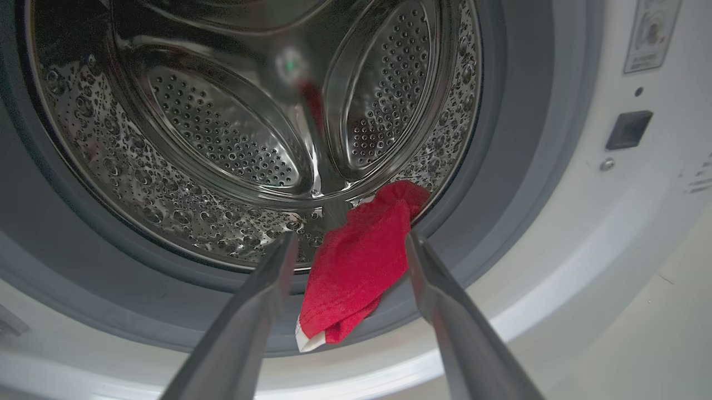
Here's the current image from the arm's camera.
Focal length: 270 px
Roughly how far is the point at 65,334 from the clothes at 356,261 in the actual scene? Round it. Reply in plain English.
=> roughly 21cm
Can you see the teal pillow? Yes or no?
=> no
Find the depth of the point at 603,165. Round it. Reply in plain English.
=> I'd say 16cm.
